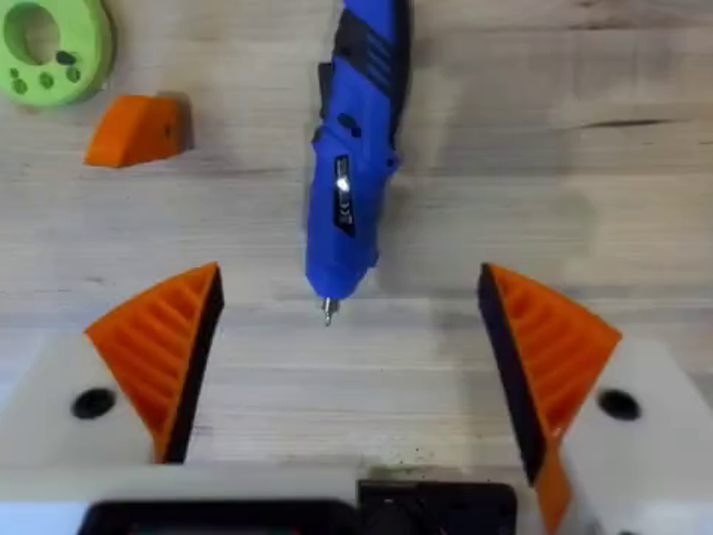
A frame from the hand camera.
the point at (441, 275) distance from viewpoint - 15.4 in
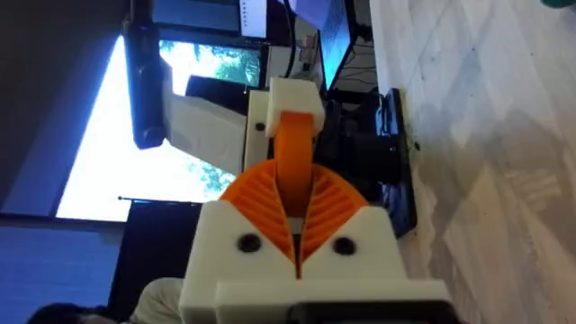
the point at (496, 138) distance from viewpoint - 10.1 in
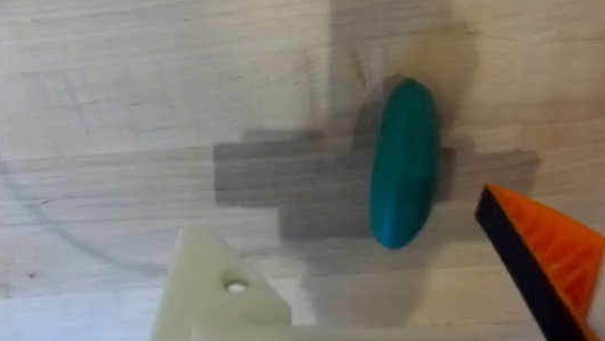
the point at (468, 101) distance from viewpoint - 8.7 in
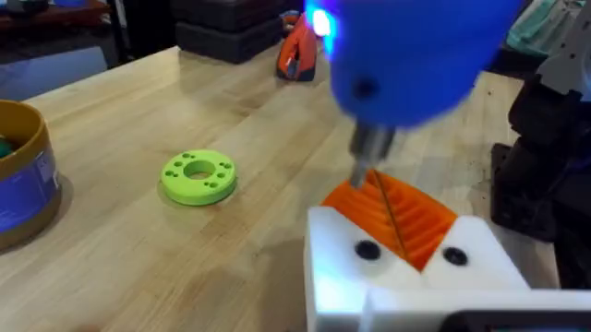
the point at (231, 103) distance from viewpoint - 23.3 in
